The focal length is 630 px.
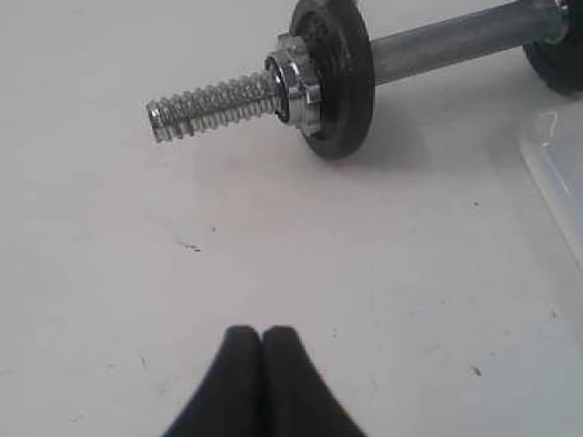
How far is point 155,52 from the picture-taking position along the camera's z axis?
1.610ft

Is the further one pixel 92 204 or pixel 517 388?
pixel 92 204

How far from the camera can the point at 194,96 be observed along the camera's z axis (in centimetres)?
33.2

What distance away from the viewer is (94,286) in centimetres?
31.3

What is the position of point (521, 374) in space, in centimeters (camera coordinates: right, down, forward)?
(9.0, 6.1, 26.0)

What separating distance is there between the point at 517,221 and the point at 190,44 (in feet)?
0.955

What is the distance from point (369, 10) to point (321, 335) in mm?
307

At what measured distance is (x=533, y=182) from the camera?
0.343m

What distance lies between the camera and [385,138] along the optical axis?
15.08 inches

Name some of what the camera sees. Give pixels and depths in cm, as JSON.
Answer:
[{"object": "bar", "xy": [448, 39], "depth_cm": 35.2}, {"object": "chrome collar nut", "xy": [296, 83], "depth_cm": 32.6}]

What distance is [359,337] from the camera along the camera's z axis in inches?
10.95

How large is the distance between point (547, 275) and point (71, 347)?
0.217 meters

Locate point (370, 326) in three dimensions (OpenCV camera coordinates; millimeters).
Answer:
(34, 47, 282)

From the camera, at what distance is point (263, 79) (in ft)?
1.105

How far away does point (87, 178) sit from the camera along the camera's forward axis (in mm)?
379

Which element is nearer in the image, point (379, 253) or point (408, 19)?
point (379, 253)

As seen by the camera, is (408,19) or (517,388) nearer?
(517,388)

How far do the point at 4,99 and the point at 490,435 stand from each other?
395mm
